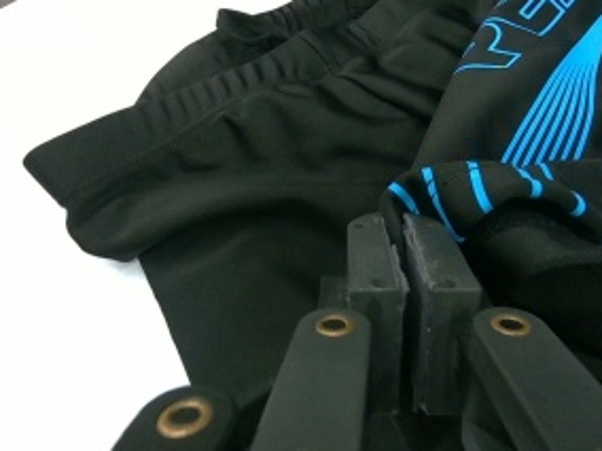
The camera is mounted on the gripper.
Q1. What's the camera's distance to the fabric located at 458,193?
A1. Approximately 4.0 inches.

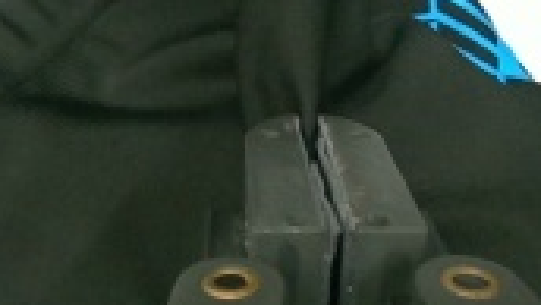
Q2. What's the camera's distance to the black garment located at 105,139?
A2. Approximately 6.4 inches.

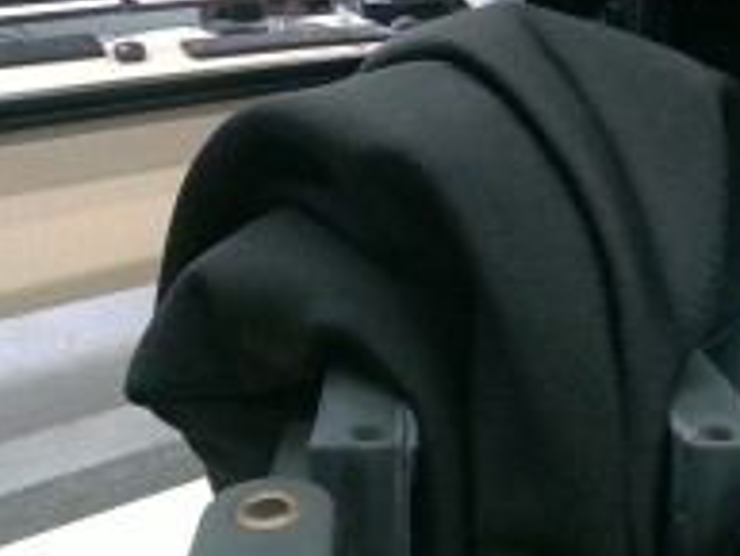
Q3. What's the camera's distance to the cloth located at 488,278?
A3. Approximately 3.3 inches.

